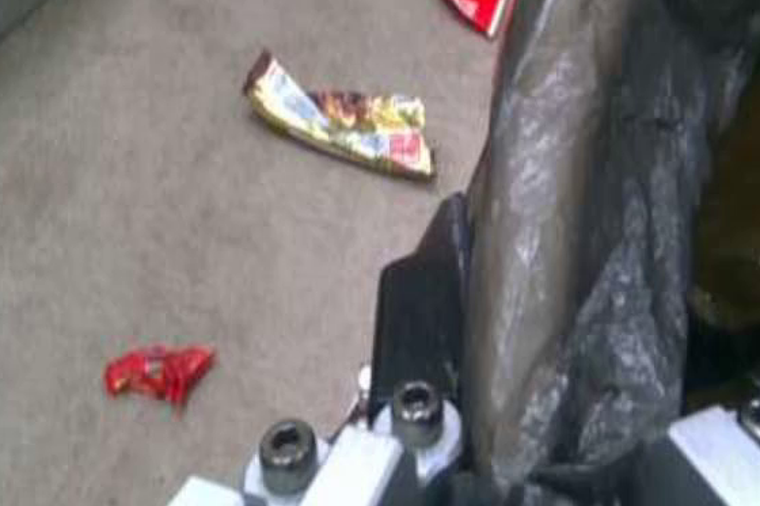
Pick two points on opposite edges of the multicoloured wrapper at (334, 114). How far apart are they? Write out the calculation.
Real size: about 18.8 cm
Edge pixels: (244, 86), (425, 143)
Size in pixels = sqrt((425 - 244)^2 + (143 - 86)^2) = 190 px
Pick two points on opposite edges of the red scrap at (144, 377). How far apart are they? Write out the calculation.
Real size: about 6.6 cm
Edge pixels: (105, 377), (201, 377)
Size in pixels = 201 - 105 = 96 px
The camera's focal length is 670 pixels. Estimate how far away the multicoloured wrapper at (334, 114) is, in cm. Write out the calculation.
Distance from the camera = focal length * real size / size in pixels = 670 * 18.8 / 190 = 66.3 cm
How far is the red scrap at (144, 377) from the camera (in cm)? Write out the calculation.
Distance from the camera = focal length * real size / size in pixels = 670 * 6.6 / 96 = 46.1 cm
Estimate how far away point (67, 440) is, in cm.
44.7
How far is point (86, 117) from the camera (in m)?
0.62
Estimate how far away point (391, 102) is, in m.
0.69
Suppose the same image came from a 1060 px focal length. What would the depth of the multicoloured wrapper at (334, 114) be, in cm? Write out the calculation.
Distance from the camera = focal length * real size / size in pixels = 1060 * 18.8 / 190 = 104.9 cm
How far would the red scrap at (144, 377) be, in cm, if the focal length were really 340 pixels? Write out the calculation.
Distance from the camera = focal length * real size / size in pixels = 340 * 6.6 / 96 = 23.4 cm
